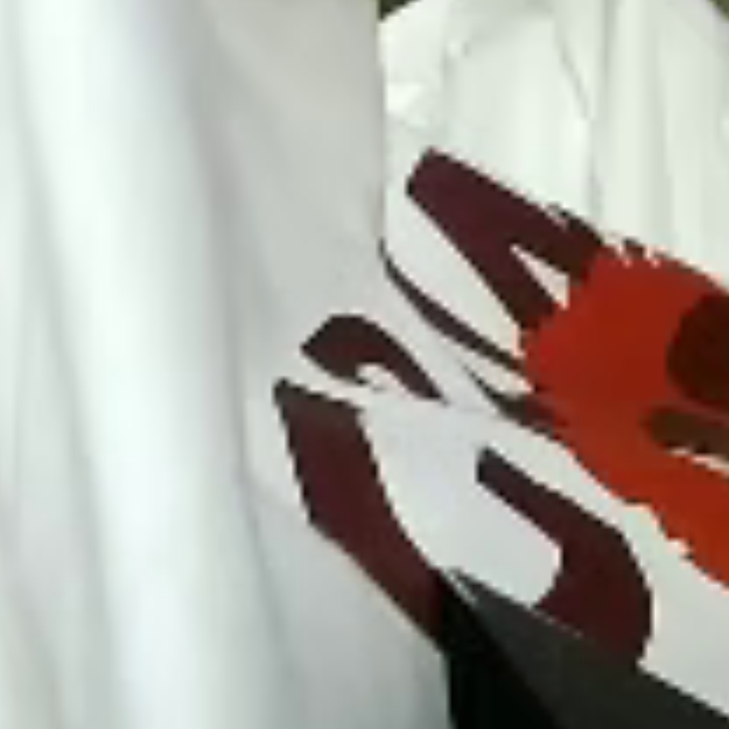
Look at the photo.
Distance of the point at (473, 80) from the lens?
20.3in.

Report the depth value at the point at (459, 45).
21.2in.

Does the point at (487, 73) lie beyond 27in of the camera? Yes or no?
No.

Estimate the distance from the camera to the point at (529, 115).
19.7in.

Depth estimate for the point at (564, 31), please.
20.3in.

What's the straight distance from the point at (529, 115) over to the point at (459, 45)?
2.0in.

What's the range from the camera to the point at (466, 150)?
19.7in.

